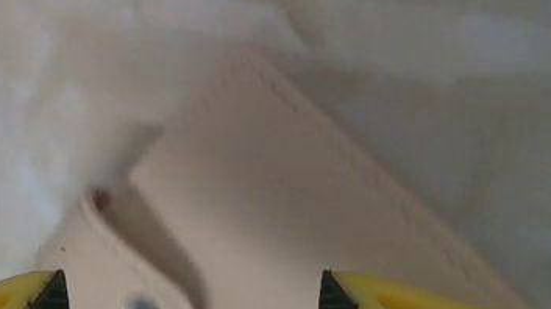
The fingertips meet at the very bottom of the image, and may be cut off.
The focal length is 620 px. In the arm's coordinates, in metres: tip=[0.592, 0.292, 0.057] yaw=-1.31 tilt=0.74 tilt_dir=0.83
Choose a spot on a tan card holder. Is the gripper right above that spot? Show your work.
Tan card holder: at (316, 203)
Spot straight below the gripper: (262, 269)
Error right in the picture ≈ 0.011 m
Error up in the picture ≈ 0.013 m
Picture right, in the arm's axes = (cos(yaw), sin(yaw)) = (cos(-1.31), sin(-1.31)) = (0.258, -0.966)
Picture up, in the arm's axes = (-sin(yaw), cos(yaw)) = (0.966, 0.258)
Move = error right × picture right + error up × picture up = 0.011 × (0.258, -0.966) + 0.013 × (0.966, 0.258) = (0.015, -0.007) m
Goal = tip + move = (0.592, 0.292) + (0.015, -0.007) = (0.607, 0.285) m
Distance to move = √(0.015² + (-0.007)²) = 0.017 m
Lined up (within 0.02 m)? 0.017 < 0.02, so yes
